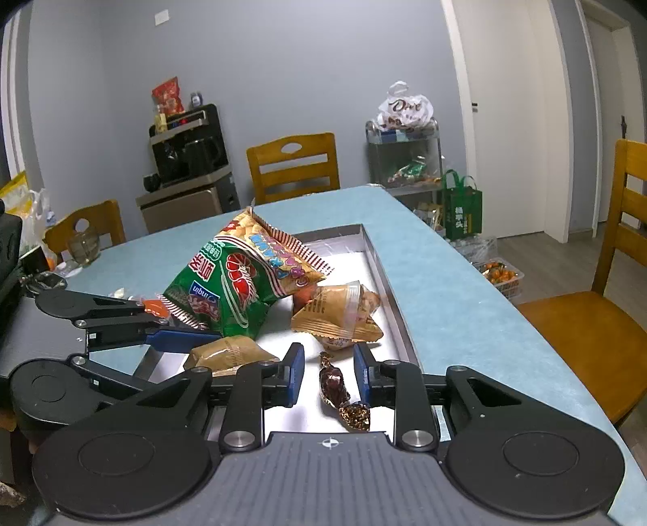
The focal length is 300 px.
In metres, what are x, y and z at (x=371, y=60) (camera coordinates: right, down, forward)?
(0.214, -1.127, 1.274)

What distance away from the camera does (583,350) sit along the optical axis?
49.2cm

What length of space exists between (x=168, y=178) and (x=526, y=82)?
235.3 cm

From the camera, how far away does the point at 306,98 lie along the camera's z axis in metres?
1.362

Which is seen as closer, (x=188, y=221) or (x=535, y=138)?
(x=188, y=221)

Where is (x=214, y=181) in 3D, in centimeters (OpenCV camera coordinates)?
(-52.5, -42.5, 123.8)

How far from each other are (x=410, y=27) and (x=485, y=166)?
3.224 feet

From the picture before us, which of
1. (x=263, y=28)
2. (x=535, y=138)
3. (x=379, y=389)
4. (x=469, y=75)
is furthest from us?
(x=535, y=138)

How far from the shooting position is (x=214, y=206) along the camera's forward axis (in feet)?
4.021

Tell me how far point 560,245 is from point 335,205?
6.840 ft

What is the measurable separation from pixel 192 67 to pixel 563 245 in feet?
8.948

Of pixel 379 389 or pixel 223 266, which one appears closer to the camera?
pixel 379 389

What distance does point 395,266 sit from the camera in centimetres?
33.8

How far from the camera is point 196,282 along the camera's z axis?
23.1cm

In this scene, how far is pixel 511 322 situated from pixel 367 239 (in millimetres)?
179

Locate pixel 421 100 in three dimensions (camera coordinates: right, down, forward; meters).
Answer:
(0.425, -0.827, 1.201)

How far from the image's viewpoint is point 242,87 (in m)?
1.310

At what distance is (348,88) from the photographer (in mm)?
1344

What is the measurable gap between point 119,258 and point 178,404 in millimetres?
744

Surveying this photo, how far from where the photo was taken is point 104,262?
0.621 metres

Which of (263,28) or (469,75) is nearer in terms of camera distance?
(263,28)

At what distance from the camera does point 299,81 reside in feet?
4.324

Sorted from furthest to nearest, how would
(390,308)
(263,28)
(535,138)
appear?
(535,138), (263,28), (390,308)
